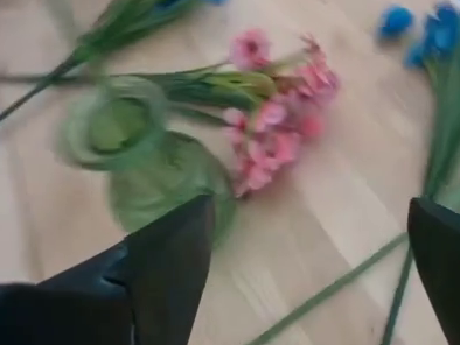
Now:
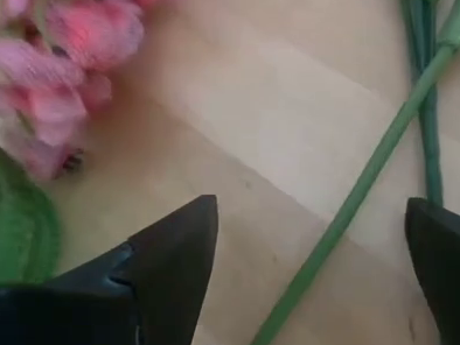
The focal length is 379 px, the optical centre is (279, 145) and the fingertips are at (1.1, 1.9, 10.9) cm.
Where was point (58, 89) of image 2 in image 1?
[265, 167]
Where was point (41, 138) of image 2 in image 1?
[248, 182]
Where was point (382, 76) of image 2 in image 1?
[400, 210]
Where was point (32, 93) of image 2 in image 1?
[254, 165]
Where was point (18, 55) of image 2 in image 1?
[255, 148]
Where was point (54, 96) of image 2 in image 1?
[262, 169]
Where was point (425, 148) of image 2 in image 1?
[406, 258]
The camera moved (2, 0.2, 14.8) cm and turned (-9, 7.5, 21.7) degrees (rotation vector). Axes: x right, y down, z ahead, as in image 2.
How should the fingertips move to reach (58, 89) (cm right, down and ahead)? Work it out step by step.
In image 1: (265, 167)
Lens distortion: small
Corrected for the turn = (265, 167) rotated by (9, -7.5, -21.7) degrees = (214, 122)
Shift in x = 214 - 58 = 156 px
Pixels from centre = 214 - 279 = -65 px
Depth = (focal length * move right - pixels from centre * move ahead) / shift = (379 * 2 - (-65) * 14.8) / 156 = (758 - (-962)) / 156 = 1720 / 156 = 11.0 cm
Right of the camera = (x - centre x) * depth / focal length = (58 - 279) * 11.0 / 379 = -6.4 cm
Down from the camera = (y - centre y) * depth / focal length = (89 - 145) * 11.0 / 379 = -1.6 cm
From the fingertips = (right, down, depth) - fingertips = (-6.4, -1.6, 11.0) - (1.1, 1.9, 10.9) = (-7.5, -3.5, 0.1) cm
Between the fingers? no
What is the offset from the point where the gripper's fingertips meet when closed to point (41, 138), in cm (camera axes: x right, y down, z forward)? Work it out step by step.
In image 1: (248, 182)
Lens distortion: small
Corrected for the turn = (248, 182) rotated by (9, -7.5, -21.7) degrees = (204, 142)
Shift in x = 204 - 41 = 163 px
Pixels from centre = 204 - 279 = -75 px
Depth = (focal length * move right - pixels from centre * move ahead) / shift = (379 * 2 - (-75) * 14.8) / 163 = (758 - (-1110)) / 163 = 1868 / 163 = 11.5 cm
Right of the camera = (x - centre x) * depth / focal length = (41 - 279) * 11.5 / 379 = -7.2 cm
Down from the camera = (y - centre y) * depth / focal length = (138 - 145) * 11.5 / 379 = -0.2 cm
From the fingertips = (right, down, depth) - fingertips = (-7.2, -0.2, 11.5) - (1.1, 1.9, 10.9) = (-8.3, -2.1, 0.6) cm
Between the fingers? no
